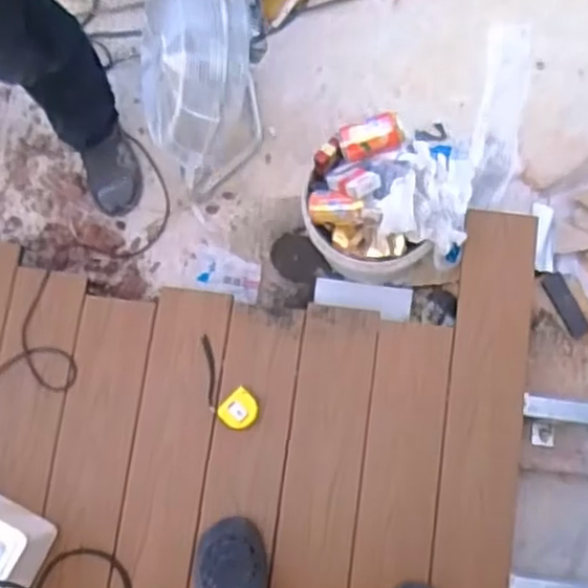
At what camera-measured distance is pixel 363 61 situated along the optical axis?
5.366 ft

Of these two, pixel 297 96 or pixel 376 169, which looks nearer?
pixel 376 169

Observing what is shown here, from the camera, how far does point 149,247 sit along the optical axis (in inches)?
62.82

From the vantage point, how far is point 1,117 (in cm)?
167.0

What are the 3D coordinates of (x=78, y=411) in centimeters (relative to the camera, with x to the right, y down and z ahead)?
(-39.6, 21.6, 140.7)

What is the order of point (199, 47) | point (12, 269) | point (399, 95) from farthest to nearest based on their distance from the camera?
1. point (399, 95)
2. point (12, 269)
3. point (199, 47)

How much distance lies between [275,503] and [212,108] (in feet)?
2.321

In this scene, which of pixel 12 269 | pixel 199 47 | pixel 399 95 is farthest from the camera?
pixel 399 95

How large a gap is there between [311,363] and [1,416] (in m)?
0.581

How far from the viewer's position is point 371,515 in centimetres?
133.6

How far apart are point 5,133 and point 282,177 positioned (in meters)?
0.604

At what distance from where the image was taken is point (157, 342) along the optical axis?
1.420 m

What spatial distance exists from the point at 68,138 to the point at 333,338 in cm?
65.4

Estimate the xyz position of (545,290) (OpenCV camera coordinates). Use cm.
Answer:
(51.1, -0.7, 150.0)

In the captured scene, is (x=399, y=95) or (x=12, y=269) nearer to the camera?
(x=12, y=269)

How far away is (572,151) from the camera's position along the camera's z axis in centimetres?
151.5

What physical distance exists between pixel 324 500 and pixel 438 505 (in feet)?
0.675

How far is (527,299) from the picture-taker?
4.521 feet

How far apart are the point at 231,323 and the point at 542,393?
627 millimetres

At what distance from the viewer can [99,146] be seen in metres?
1.576

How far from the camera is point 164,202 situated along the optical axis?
63.25 inches

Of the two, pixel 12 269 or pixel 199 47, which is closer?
pixel 199 47

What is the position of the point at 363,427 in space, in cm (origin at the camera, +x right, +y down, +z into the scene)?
(12.7, 24.3, 136.1)
